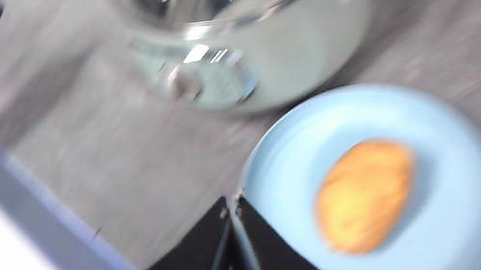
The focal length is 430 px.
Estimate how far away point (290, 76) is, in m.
0.379
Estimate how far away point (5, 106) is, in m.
0.567
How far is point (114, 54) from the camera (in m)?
0.556
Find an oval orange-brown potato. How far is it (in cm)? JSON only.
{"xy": [363, 191], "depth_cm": 31.0}
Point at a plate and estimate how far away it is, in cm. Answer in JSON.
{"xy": [440, 249], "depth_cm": 32.9}
